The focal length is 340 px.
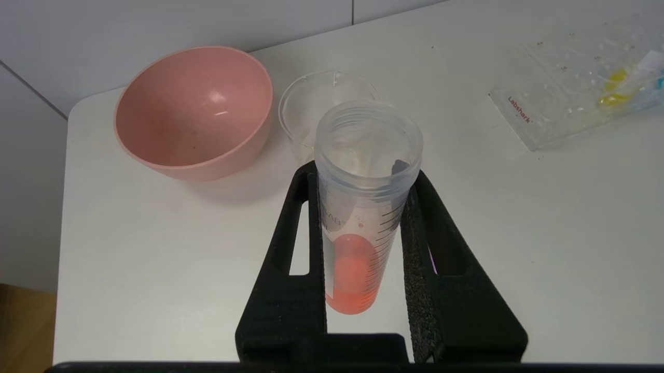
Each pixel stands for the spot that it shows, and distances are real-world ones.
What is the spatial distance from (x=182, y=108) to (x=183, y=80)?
0.030 m

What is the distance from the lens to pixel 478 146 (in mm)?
363

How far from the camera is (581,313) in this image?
282 mm

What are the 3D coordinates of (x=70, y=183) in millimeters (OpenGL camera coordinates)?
(-291, 0, -373)

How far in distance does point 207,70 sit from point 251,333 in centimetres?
35.3

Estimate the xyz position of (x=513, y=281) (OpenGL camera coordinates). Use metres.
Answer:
(0.166, -0.087, -0.298)

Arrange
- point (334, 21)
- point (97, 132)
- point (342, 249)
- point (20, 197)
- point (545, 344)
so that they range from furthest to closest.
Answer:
point (20, 197), point (334, 21), point (97, 132), point (545, 344), point (342, 249)

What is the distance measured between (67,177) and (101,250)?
0.357ft

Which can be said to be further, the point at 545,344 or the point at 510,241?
the point at 510,241

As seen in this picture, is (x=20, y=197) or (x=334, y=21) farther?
(x=20, y=197)

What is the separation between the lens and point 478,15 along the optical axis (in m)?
0.457

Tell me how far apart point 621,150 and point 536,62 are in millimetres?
140

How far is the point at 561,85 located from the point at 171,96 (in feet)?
1.469

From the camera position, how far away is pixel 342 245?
12.2 cm

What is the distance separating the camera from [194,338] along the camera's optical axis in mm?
293

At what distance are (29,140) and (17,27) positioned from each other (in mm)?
177

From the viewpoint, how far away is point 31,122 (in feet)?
1.391

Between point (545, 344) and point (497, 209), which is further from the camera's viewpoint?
point (497, 209)

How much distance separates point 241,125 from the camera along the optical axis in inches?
14.96

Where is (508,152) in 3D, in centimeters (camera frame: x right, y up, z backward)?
(19.4, 3.4, -35.8)

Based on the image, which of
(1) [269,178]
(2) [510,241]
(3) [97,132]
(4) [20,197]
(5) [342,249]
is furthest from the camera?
(4) [20,197]

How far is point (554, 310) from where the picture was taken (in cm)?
28.4

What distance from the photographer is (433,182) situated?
0.347m
